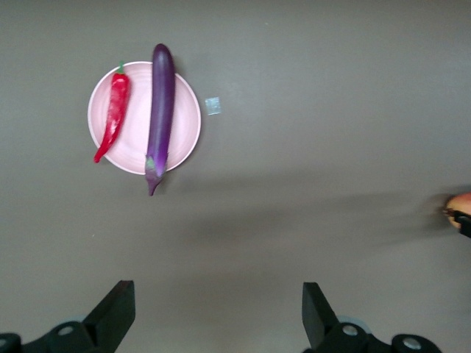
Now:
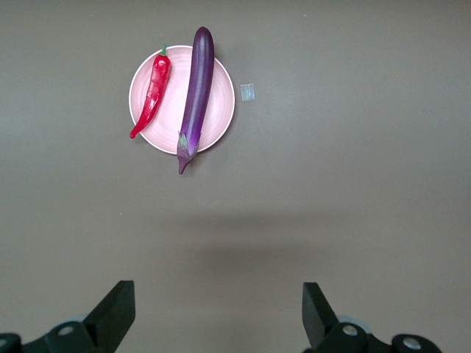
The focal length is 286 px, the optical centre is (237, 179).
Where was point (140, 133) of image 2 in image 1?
[105, 155]
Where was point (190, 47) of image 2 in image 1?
[149, 63]
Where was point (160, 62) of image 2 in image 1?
[119, 81]
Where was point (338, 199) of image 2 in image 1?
[309, 205]
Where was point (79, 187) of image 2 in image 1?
[46, 212]
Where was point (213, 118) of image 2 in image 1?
[180, 134]
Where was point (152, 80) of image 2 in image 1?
[112, 100]
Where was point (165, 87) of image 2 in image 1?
[127, 105]
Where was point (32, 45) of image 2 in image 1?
out of view
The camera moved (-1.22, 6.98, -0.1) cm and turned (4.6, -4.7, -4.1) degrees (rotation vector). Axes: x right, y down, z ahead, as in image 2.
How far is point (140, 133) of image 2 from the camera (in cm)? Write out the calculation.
In image 1: (105, 155)
Lens distortion: small
With the camera's turn undone = (105, 155) rotated by (-4.6, 4.7, 4.1) degrees = (134, 170)
Shift in y = 170 − 133 = 37 px
Pixels from centre = 170 − 179 = -9 px
Depth = (focal length × move down − pixels from centre × move ahead) / shift = (286 × 6.98 − (-9) × (-0.1)) / 37 = (1996.28 − 0.9) / 37 = 1995.38 / 37 = 53.9 cm
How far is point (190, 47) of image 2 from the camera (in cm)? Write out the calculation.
In image 1: (149, 63)
Lens distortion: small
With the camera's turn undone = (149, 63) rotated by (-4.6, 4.7, 4.1) degrees = (183, 86)
Shift in y = 86 − 47 = 39 px
Pixels from centre = 86 − 179 = -93 px
Depth = (focal length × move down − pixels from centre × move ahead) / shift = (286 × 6.98 − (-93) × (-0.1)) / 39 = (1996.28 − 9.3) / 39 = 1986.98 / 39 = 50.9 cm
